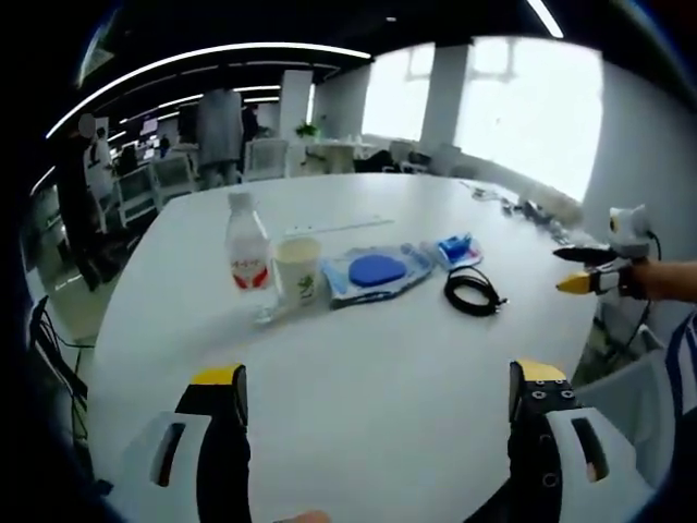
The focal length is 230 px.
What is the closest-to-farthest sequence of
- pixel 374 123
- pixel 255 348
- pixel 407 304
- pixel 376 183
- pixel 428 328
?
pixel 255 348, pixel 428 328, pixel 407 304, pixel 376 183, pixel 374 123

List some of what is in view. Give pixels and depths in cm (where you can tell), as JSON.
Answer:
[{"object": "white table", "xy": [359, 360], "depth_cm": 26.4}, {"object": "black cable", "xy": [473, 291]}]

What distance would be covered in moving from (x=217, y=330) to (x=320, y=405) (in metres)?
0.177

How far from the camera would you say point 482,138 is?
2178 mm

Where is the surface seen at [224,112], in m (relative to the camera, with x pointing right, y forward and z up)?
(-1.212, 1.287, 1.286)

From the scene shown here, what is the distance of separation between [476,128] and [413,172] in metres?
1.015

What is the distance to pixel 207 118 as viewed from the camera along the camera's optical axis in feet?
3.975

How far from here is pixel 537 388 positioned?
0.071 metres

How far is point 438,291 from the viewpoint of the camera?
394mm

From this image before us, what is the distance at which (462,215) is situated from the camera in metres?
0.783

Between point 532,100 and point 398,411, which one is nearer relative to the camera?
point 398,411

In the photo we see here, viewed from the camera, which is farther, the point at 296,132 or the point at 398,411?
the point at 296,132

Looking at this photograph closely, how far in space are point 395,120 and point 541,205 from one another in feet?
9.875

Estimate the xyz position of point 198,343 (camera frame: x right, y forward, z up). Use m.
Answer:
(-0.231, 0.233, -0.100)

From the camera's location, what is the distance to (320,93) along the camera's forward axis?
15.965 feet

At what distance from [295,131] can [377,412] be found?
3.928 m

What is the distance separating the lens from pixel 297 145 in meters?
2.846

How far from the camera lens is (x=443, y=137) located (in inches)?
103.28
